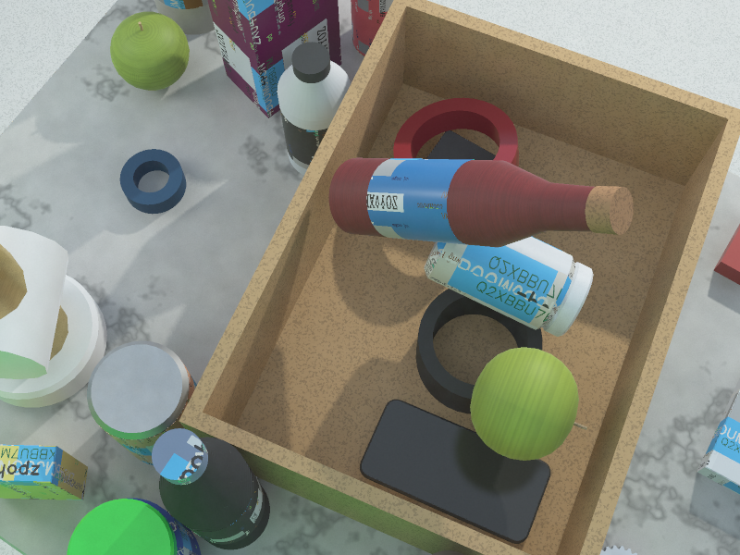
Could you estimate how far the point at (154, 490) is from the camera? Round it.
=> 31 inches
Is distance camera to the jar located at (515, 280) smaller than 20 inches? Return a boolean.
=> False
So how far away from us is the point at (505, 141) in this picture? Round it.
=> 32 inches
